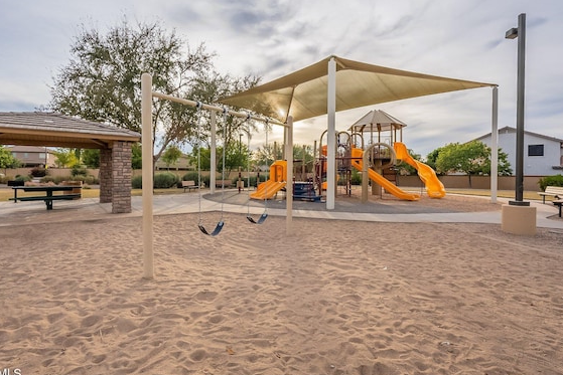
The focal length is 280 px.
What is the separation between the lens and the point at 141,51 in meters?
18.7

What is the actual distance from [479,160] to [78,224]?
128 feet

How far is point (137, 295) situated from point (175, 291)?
1.54ft

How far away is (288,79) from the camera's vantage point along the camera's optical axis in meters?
14.1

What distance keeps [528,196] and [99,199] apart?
25498 millimetres

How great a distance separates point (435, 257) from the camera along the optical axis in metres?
5.49

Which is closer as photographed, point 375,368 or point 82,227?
point 375,368

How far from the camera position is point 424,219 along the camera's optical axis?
366 inches

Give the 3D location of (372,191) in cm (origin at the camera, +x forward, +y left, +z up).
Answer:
(1778, -562, -21)

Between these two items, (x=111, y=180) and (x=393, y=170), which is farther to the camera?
(x=393, y=170)

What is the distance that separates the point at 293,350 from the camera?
257cm

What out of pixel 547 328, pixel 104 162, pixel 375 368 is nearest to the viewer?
pixel 375 368

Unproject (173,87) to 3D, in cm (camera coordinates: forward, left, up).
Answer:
(1979, 779, 722)

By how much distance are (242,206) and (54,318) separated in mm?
8930

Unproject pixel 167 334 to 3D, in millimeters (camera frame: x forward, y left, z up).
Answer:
(2767, 1118, -1435)

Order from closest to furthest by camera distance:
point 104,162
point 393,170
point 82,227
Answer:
point 82,227, point 104,162, point 393,170

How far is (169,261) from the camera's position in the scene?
503cm

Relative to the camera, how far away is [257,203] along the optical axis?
511 inches

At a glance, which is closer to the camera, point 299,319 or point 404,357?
point 404,357

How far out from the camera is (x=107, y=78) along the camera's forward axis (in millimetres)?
17956

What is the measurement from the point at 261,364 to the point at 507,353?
85.5 inches

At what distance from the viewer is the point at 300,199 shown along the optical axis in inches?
572

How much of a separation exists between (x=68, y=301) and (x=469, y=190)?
30.3m
